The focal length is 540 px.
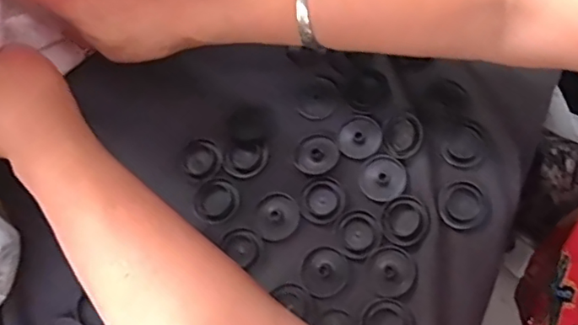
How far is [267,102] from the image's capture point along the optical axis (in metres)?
0.423

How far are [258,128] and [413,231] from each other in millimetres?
140

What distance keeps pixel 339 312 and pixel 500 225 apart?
128mm

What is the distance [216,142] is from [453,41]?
196 millimetres

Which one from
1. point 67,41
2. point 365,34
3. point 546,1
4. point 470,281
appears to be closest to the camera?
point 546,1

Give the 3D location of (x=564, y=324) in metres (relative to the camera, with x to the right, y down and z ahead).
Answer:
(0.211, 0.124, 0.396)

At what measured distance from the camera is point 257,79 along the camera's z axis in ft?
1.411

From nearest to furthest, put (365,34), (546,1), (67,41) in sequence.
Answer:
(546,1), (365,34), (67,41)

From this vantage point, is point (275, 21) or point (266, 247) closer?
point (275, 21)

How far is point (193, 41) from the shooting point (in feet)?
1.244

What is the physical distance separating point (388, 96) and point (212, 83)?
0.456ft

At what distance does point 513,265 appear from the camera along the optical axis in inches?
31.69

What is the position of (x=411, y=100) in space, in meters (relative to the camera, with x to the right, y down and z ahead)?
(0.094, -0.047, 0.399)

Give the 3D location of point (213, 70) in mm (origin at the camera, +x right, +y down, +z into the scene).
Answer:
(-58, -74, 437)

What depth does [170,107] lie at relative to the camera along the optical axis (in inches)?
17.26

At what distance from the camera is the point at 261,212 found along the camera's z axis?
0.404 m

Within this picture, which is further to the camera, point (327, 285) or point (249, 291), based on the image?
point (327, 285)

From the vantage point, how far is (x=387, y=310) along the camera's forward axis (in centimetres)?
37.0

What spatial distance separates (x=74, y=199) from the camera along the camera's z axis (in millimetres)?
313

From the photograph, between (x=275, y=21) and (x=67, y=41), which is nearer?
(x=275, y=21)

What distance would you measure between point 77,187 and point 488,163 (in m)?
0.266

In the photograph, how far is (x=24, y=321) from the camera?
1.355 ft

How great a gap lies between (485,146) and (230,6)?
207 millimetres
